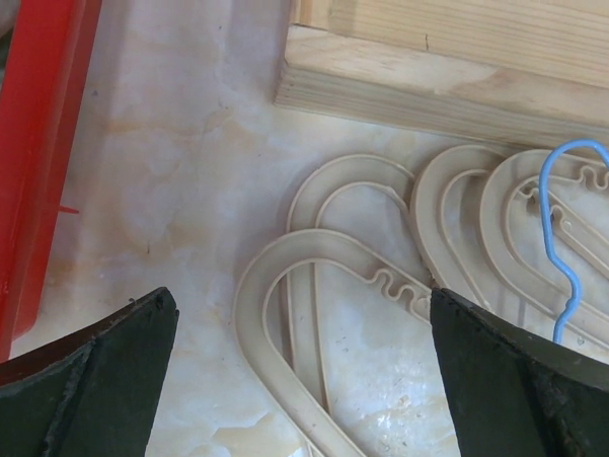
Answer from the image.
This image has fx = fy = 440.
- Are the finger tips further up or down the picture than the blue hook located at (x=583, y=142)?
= down
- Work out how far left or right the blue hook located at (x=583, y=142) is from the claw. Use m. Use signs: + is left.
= -0.129
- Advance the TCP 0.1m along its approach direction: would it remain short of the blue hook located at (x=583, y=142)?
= no
